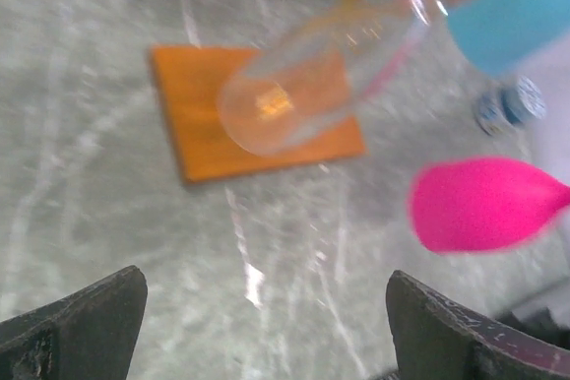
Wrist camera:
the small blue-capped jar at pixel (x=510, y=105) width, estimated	0.061 meters.
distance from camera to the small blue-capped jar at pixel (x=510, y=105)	0.599 meters.
